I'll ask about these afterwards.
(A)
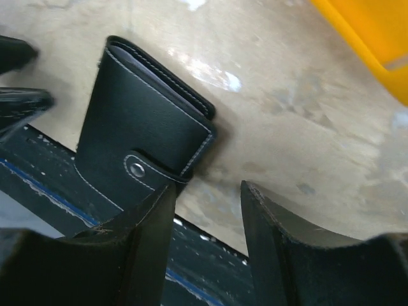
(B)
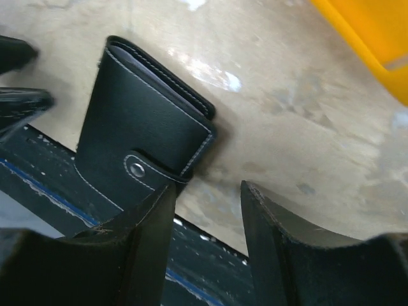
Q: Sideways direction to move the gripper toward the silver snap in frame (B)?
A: left
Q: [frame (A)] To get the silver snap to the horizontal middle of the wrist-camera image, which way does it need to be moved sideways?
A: right
